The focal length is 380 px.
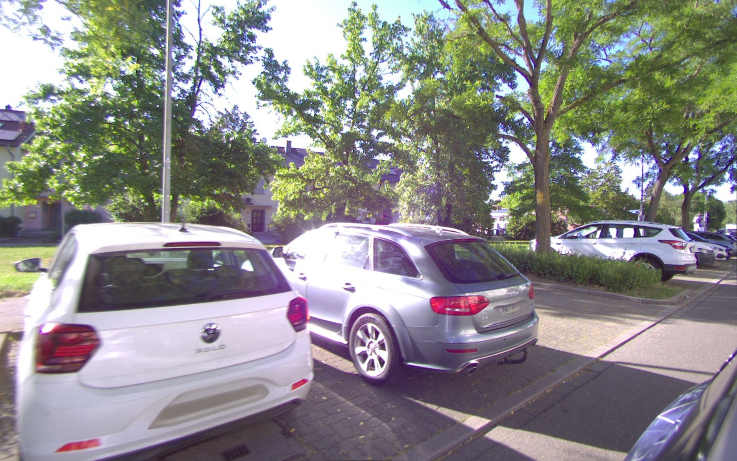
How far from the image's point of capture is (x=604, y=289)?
8.54m

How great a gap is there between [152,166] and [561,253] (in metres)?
13.4

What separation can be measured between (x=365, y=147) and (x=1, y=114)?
29.5m

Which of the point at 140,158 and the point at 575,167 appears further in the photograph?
the point at 575,167

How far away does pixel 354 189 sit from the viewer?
1743cm

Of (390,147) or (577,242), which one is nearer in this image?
(577,242)

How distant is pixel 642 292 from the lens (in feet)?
27.4

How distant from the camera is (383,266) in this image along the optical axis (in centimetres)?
389

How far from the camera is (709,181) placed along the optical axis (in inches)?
1066

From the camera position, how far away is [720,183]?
91.8ft

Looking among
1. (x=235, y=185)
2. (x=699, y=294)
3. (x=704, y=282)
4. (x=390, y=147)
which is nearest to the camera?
(x=699, y=294)

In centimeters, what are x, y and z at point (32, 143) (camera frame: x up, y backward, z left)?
(290, -1401, 1218)

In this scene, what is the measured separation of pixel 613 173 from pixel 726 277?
157 ft

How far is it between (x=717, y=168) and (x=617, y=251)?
2580cm

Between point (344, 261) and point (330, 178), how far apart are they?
17032 millimetres

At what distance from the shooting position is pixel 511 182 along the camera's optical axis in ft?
113

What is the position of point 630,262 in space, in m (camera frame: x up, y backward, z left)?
(-0.83, -9.01, -6.32)

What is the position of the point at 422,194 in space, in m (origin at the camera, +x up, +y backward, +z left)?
(1.89, -23.98, -3.69)

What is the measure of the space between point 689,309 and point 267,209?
33.3 metres

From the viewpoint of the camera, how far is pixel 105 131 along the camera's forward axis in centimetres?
1339

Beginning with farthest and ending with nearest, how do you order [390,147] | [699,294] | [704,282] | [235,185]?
[390,147] → [235,185] → [704,282] → [699,294]

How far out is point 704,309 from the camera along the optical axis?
7.04m
